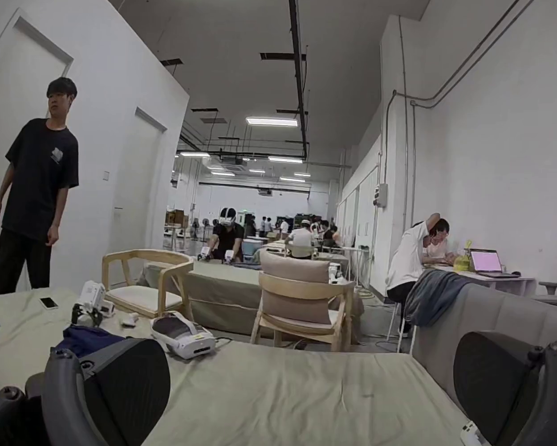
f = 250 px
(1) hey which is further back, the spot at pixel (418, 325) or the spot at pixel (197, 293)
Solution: The spot at pixel (197, 293)
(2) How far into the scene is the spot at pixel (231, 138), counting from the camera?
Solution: 9.23 m
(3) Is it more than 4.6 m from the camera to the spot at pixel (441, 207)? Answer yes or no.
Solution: No
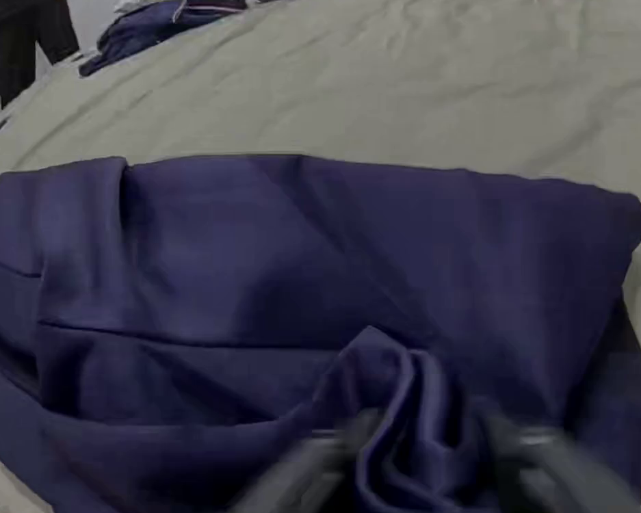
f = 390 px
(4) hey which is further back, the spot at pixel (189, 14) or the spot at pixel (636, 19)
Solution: The spot at pixel (189, 14)
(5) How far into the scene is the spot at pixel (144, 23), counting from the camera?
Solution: 0.69 m
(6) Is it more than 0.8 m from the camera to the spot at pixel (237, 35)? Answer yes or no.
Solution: No
